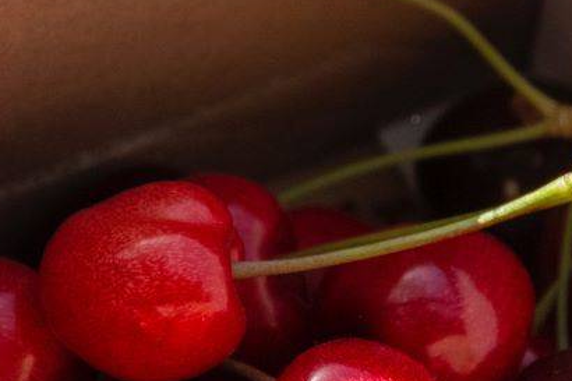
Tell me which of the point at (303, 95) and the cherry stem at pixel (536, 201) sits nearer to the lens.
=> The cherry stem at pixel (536, 201)
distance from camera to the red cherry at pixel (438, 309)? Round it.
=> ~30 centimetres
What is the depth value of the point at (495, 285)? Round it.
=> ~31 centimetres
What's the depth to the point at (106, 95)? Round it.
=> ~33 centimetres
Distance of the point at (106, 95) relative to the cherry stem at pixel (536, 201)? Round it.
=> ~7 centimetres
